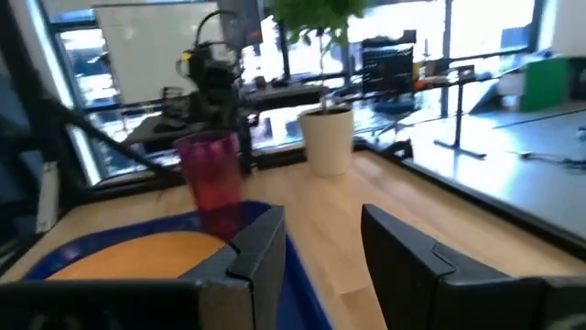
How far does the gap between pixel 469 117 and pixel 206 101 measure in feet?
15.116

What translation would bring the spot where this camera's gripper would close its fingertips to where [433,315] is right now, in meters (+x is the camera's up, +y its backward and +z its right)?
(-0.012, 0.049, 0.017)

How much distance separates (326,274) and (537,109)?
16.501 ft

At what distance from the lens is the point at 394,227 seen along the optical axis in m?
0.083

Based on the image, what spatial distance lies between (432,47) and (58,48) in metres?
4.202

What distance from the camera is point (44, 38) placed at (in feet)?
9.098

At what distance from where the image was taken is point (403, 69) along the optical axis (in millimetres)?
2433

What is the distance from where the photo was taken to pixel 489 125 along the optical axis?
3.928 meters

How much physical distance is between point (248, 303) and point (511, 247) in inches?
17.23

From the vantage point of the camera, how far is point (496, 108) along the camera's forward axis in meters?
4.387

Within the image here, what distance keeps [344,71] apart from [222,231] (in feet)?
8.456

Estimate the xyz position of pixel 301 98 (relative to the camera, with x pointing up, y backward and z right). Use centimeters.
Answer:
(26.9, -118.2, 1.6)

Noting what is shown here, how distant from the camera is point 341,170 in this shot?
0.683m

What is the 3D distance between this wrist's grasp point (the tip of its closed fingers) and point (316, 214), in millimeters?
423

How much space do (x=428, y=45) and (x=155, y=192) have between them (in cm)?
403.0

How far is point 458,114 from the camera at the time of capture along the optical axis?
10.561ft

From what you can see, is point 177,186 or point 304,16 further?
point 177,186

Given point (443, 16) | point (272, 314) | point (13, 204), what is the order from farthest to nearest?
point (443, 16)
point (13, 204)
point (272, 314)

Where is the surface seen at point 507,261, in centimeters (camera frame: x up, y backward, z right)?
(-11.5, -35.5, 25.3)

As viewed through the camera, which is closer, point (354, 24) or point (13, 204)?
point (354, 24)

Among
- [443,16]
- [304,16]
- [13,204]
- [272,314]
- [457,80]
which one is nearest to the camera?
[272,314]

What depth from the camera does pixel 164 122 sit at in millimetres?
1100

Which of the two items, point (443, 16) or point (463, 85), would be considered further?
point (443, 16)

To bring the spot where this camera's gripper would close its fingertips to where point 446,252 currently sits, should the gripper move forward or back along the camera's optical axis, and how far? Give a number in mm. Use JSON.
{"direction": "back", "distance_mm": 40}

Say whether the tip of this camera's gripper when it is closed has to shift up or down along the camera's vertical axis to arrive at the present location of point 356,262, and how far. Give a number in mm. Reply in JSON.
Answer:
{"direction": "down", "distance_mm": 107}

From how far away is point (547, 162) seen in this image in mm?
2688

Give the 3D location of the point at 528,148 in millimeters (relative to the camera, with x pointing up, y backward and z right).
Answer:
(177, -3001, 2355)
